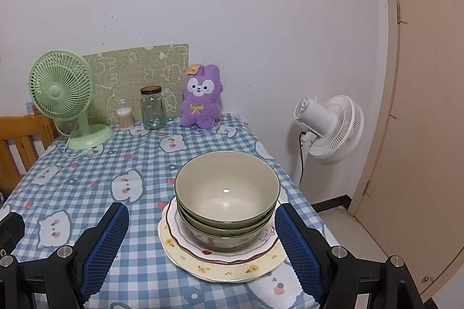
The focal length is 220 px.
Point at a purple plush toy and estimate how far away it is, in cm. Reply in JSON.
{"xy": [201, 90], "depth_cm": 72.3}
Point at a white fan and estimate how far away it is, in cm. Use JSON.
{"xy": [334, 124], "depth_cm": 73.3}
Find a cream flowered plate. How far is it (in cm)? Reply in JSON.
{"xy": [207, 271], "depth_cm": 24.8}
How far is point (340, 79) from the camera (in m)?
0.88
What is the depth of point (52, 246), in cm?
31.0
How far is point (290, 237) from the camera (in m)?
0.10
